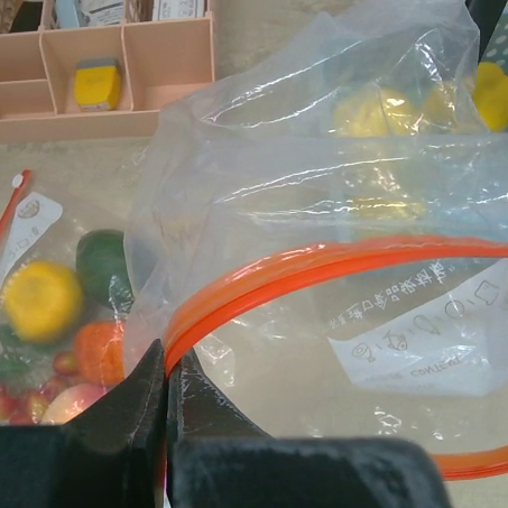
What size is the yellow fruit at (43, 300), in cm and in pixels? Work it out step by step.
True size: about 7.0 cm
Edge pixels: (9, 321), (78, 280)
Size in the image = sqrt((78 - 9)^2 + (321 - 280)^2) = 80 px
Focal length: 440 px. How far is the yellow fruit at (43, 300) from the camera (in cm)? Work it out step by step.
Depth = focal length * true size / size in the image = 440 * 7.0 / 80 = 38.5 cm
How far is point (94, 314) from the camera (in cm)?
36.4
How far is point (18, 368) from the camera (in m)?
0.38
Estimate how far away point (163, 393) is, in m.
0.10
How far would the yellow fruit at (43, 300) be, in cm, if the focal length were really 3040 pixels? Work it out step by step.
Depth = focal length * true size / size in the image = 3040 * 7.0 / 80 = 266.0 cm
